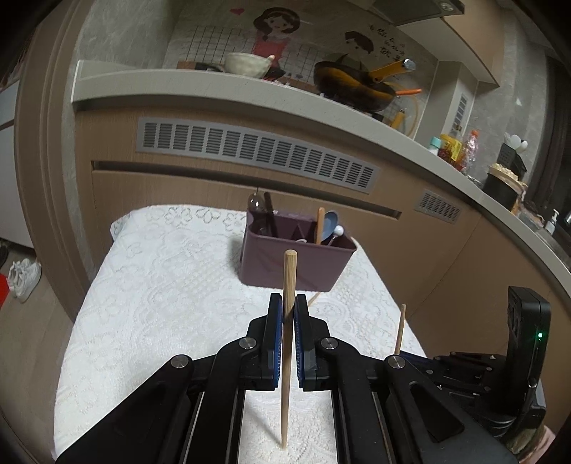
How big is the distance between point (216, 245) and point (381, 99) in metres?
0.669

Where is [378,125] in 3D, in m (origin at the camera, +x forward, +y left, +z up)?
(0.424, -0.214, 0.268)

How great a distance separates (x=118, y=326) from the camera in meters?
0.225

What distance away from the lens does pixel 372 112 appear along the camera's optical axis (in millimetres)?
635

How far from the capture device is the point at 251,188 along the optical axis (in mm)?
503

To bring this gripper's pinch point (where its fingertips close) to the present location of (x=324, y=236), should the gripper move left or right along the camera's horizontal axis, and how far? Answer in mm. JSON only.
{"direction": "right", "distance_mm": 71}

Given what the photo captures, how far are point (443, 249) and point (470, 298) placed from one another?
0.251m

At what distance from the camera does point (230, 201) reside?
1.670ft

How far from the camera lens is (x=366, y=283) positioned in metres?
0.470

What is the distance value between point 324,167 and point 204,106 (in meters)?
0.306

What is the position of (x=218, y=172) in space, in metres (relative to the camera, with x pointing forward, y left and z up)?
(0.470, 0.154, 0.158)

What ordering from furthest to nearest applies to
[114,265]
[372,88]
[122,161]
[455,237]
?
[455,237] > [372,88] > [122,161] > [114,265]

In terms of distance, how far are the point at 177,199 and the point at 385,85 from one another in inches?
27.52

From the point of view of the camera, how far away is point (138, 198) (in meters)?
0.448

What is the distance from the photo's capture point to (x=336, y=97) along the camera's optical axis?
59.4 cm

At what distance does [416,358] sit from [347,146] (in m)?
0.459

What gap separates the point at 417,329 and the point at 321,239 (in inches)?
34.79

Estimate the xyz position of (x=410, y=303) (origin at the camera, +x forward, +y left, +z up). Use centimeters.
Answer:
(94.5, -62.5, -31.1)

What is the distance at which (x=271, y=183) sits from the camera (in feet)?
1.671

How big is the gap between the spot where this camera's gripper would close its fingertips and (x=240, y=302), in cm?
23.0

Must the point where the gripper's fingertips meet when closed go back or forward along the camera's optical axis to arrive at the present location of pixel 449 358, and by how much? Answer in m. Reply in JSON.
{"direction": "forward", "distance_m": 0.027}

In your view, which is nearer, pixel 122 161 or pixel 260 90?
pixel 260 90

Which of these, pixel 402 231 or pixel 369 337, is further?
pixel 402 231

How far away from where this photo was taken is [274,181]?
50.8cm

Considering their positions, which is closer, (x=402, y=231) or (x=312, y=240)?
(x=312, y=240)

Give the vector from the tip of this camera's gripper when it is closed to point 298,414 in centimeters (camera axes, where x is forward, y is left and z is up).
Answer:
(8.1, -1.6, -18.1)

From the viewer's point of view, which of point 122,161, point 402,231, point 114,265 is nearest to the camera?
point 114,265
